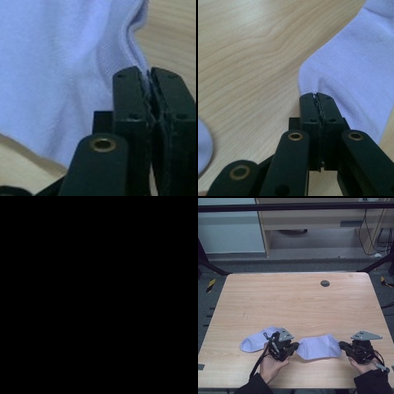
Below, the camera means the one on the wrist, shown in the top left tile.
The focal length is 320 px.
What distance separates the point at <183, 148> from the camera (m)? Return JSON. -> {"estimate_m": 0.076}
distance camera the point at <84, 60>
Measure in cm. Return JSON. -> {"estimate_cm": 15.3}
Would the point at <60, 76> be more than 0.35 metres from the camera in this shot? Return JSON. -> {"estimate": false}
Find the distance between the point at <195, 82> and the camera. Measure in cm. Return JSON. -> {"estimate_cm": 16.9}
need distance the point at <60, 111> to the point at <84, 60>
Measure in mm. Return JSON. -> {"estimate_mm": 27}
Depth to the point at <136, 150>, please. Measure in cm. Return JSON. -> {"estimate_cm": 7.8}
